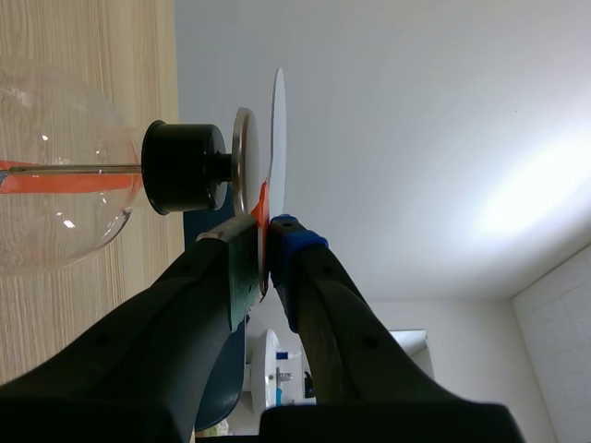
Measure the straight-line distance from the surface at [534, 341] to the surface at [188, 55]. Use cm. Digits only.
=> 266.7
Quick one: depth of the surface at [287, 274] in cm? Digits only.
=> 10.5
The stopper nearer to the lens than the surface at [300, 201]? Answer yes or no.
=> yes
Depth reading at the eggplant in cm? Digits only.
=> can't see any eggplant
